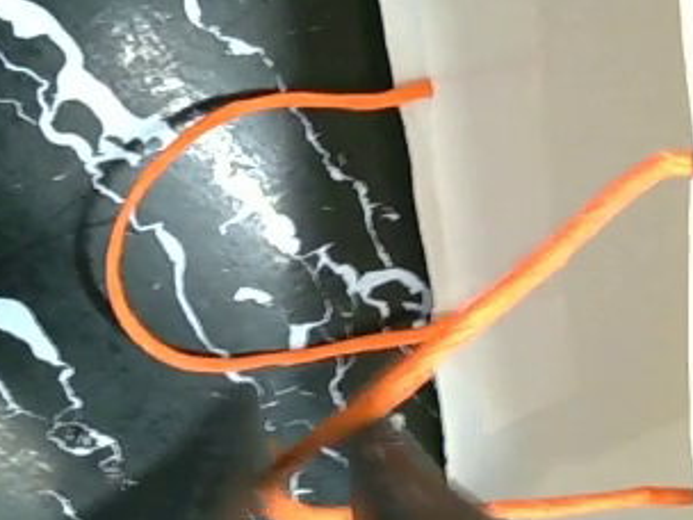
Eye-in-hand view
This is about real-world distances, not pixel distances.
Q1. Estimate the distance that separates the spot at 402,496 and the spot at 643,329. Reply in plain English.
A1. Close to 23.9 centimetres.

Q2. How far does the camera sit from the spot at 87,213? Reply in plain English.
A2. Roughly 22.8 centimetres from the viewpoint.

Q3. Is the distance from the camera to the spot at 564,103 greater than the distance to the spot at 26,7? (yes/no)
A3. Yes

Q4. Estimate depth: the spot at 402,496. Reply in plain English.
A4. Roughly 9.6 centimetres from the viewpoint.

